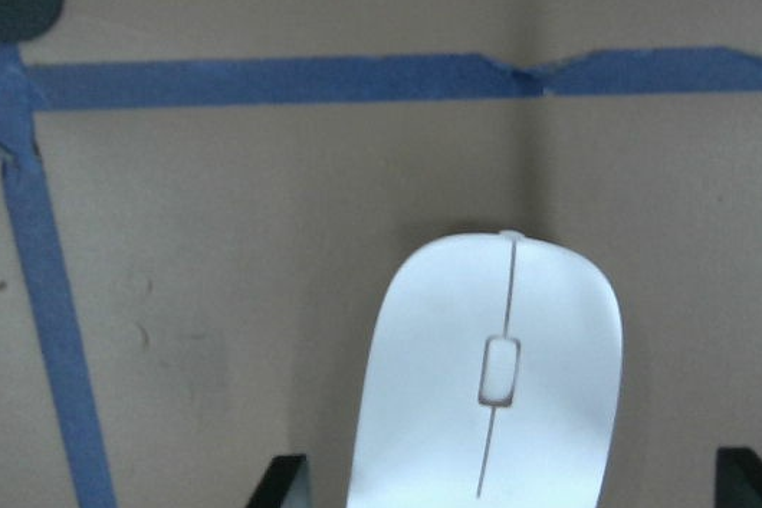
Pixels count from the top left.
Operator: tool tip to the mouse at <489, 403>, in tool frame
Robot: 0.5 cm to the left; 1.9 cm up; 0.9 cm back
